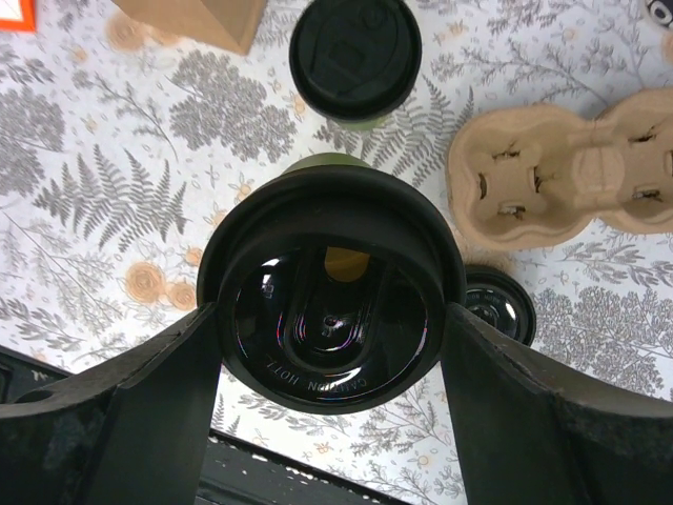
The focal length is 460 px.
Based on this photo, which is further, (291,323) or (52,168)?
(52,168)

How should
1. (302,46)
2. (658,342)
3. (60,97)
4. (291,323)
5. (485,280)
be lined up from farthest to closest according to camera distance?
1. (60,97)
2. (658,342)
3. (485,280)
4. (302,46)
5. (291,323)

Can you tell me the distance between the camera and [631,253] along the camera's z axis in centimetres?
40.0

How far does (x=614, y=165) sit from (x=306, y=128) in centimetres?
25.1

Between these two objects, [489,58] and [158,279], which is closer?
[489,58]

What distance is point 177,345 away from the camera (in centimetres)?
10.5

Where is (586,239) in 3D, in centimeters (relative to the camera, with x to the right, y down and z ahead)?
(22.1, -1.2, 40.2)

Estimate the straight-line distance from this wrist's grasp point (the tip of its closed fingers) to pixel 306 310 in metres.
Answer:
0.008

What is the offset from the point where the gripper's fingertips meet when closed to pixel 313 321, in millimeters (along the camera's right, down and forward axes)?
(-6, 3, 4)

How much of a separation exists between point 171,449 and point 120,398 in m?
0.030

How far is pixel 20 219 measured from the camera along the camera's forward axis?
44.7 centimetres

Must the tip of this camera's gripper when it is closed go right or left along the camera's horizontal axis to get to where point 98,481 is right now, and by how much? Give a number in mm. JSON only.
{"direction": "left", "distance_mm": 35}

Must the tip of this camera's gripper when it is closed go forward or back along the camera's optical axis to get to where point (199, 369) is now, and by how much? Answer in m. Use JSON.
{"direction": "back", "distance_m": 0.029}

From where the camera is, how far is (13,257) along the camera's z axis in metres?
0.450

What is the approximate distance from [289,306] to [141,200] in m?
0.342

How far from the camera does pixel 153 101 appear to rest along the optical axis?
1.404 ft

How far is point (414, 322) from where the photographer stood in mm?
146

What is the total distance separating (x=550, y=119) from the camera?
13.30 inches

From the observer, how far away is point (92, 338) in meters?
0.448

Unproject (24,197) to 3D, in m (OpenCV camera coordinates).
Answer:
(-0.309, -0.055, 0.445)

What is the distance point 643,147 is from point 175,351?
1.326 feet

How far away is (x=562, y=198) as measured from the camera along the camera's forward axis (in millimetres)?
359

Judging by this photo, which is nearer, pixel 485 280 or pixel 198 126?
pixel 485 280

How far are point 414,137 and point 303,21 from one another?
156 millimetres

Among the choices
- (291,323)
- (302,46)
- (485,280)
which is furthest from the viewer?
(485,280)

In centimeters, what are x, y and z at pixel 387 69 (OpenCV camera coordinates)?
(3.2, -11.6, 29.0)

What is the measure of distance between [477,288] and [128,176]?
0.337 meters
